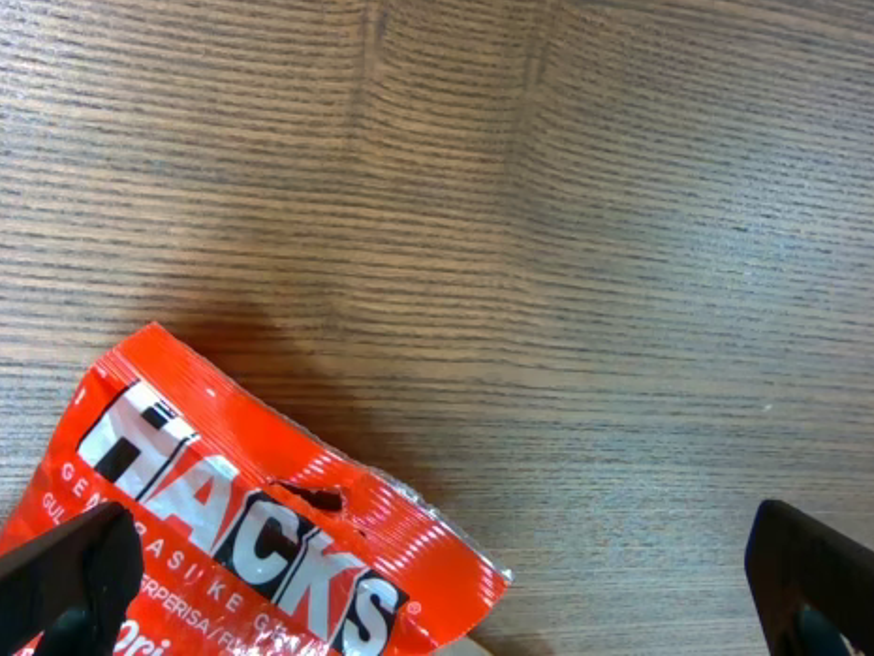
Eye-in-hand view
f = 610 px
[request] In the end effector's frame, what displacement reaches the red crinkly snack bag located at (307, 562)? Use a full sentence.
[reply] Measured from the fingertips in the gripper frame, the red crinkly snack bag lies 3.0 cm left, 3.9 cm down and 3.0 cm forward.
